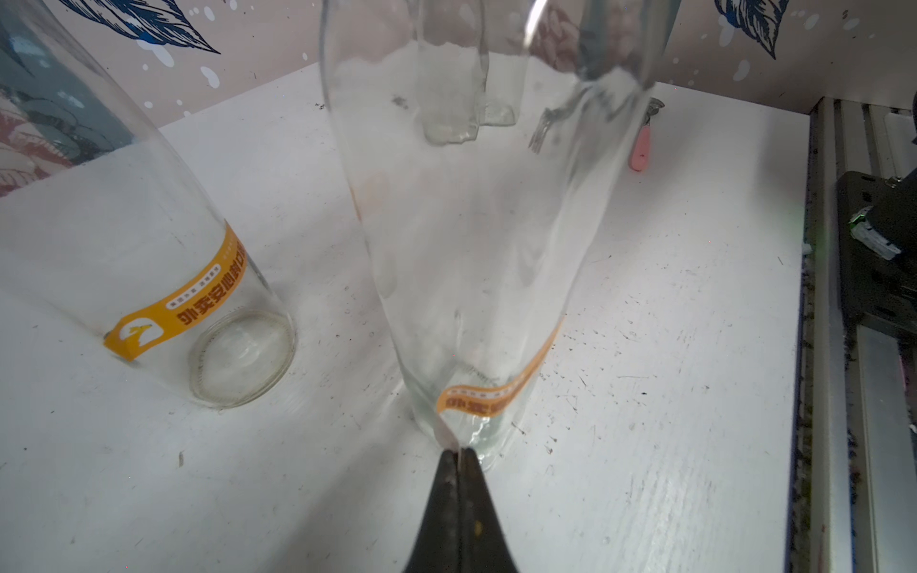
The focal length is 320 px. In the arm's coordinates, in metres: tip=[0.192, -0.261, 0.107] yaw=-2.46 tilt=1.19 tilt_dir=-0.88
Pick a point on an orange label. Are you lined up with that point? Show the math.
Orange label: pixel (144, 329)
Going straight down, the gripper lands at: (460, 516)
Offset right in the image ≈ -0.130 m
Offset up in the image ≈ 0.050 m
Image right, in the arm's axes = (cos(yaw), sin(yaw)) = (cos(-2.46), sin(-2.46)) = (-0.777, -0.630)
Image up, in the arm's axes = (-sin(yaw), cos(yaw)) = (0.630, -0.777)
Move = offset right × image right + offset up × image up = -0.130 × (-0.777, -0.630) + 0.050 × (0.630, -0.777) = (0.133, 0.043) m
Target = tip + move = (0.192, -0.261) + (0.133, 0.043) = (0.325, -0.218) m
Distance to move = √(0.133² + 0.043²) = 0.140 m
Lined up (within 0.02 m)? 0.140 ≥ 0.02, so no
